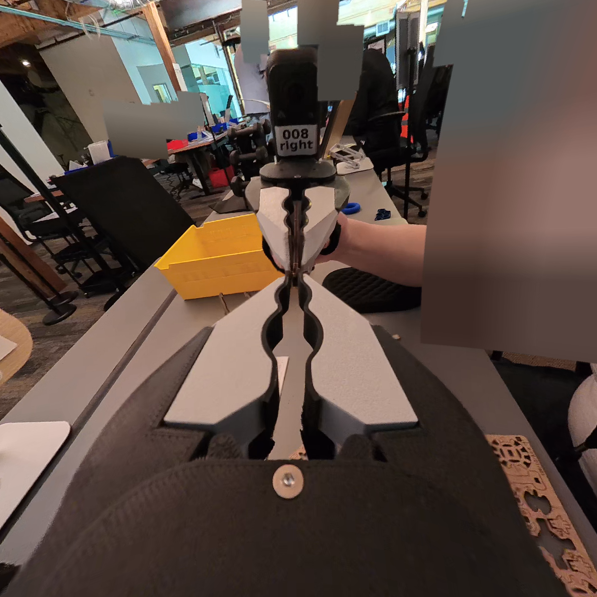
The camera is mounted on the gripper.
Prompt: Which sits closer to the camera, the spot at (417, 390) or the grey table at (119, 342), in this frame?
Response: The spot at (417, 390)

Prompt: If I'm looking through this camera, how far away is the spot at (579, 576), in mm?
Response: 192 mm

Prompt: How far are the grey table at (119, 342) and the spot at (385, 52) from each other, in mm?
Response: 2757 mm

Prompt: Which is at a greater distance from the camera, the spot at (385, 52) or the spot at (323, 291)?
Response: The spot at (385, 52)

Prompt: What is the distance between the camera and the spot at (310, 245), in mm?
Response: 173 mm

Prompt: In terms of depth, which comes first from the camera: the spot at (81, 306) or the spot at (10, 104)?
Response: The spot at (81, 306)

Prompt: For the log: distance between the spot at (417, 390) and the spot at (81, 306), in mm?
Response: 2889 mm

